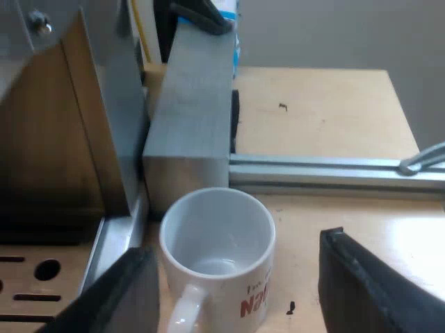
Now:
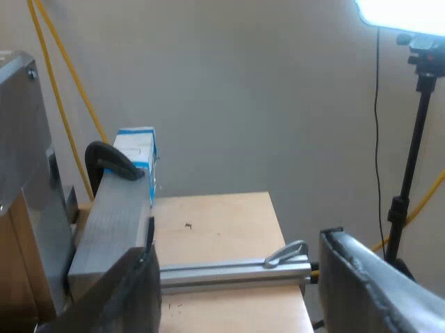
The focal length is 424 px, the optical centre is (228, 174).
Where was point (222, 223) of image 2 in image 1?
[328, 107]
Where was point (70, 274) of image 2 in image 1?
[146, 155]
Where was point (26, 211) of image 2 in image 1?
[88, 53]
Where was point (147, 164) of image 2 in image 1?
[233, 15]
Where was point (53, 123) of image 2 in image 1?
out of view
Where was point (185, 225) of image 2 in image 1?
[279, 105]
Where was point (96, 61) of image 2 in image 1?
out of view
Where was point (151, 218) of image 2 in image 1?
[235, 91]
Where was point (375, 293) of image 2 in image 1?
on the gripper
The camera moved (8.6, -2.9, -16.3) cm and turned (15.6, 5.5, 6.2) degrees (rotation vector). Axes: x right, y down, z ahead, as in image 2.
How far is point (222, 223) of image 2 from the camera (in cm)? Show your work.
Match in image 1: (328, 107)
Lens distortion: small
Corrected for the turn = (328, 107) rotated by (-15.6, -5.5, -6.2) degrees = (284, 215)
Disparity in x = 284 - 222 = 62 px
Pixels from centre = 284 - 228 = 56 px
Depth = (focal length · move right - pixels from centre · move ahead) / disparity = (424 · 8.6 - 56 · (-16.3)) / 62 = (3646.4 - (-912.8)) / 62 = 4559.2 / 62 = 73.5 cm
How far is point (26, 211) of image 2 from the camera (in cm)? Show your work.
Match in image 1: (88, 53)
Lens distortion: small
Corrected for the turn = (88, 53) rotated by (-15.6, -5.5, -6.2) degrees = (41, 187)
Disparity in y = 187 - 211 = -24 px
Pixels from centre = 187 - 174 = 13 px
Depth = (focal length · move down - pixels from centre · move ahead) / disparity = (424 · (-2.9) - 13 · (-16.3)) / (-24) = (-1229.6 - (-211.9)) / (-24) = -1017.7 / (-24) = 42.4 cm
